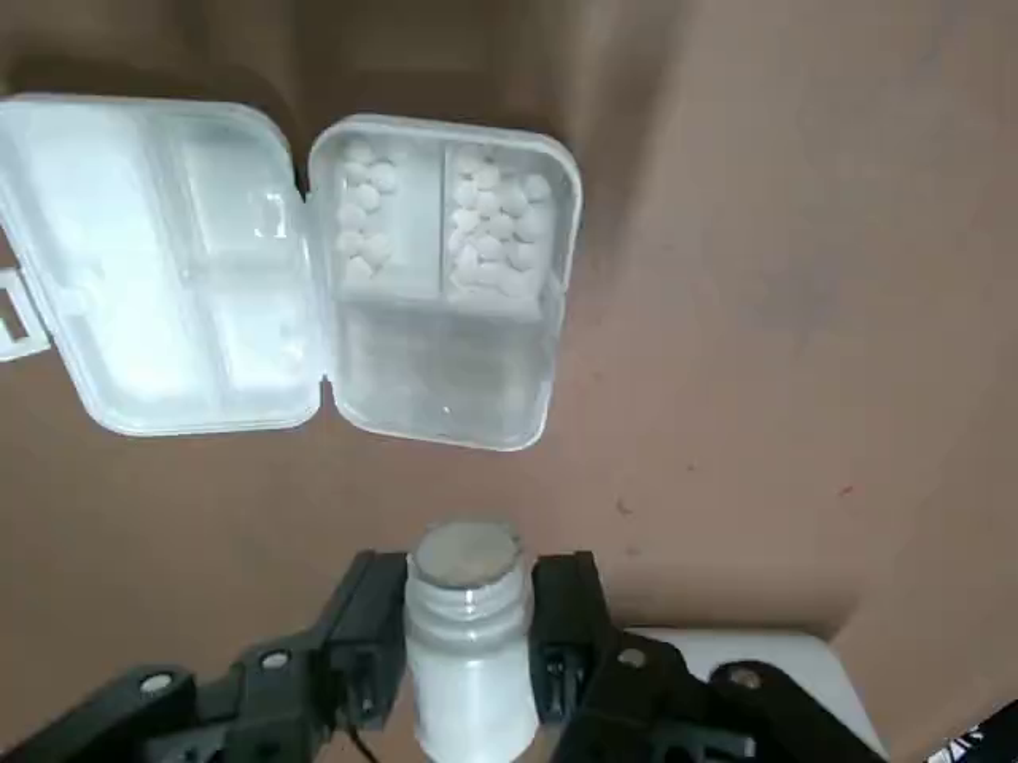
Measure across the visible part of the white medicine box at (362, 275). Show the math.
Physical span ~ 15.1 cm
Edges: (19, 262), (566, 284)
Span in the image = sqrt((566 - 19)**2 + (284 - 262)**2) = 547 px
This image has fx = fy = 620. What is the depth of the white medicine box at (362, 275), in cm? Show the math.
Depth = focal length * physical span / span in the image = 620 * 15.1 / 547 = 17.1 cm
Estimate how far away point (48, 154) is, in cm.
15.4
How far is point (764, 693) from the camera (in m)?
0.091
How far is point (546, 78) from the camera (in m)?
0.166
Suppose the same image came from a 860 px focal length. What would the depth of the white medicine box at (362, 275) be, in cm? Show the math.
Depth = focal length * physical span / span in the image = 860 * 15.1 / 547 = 23.7 cm
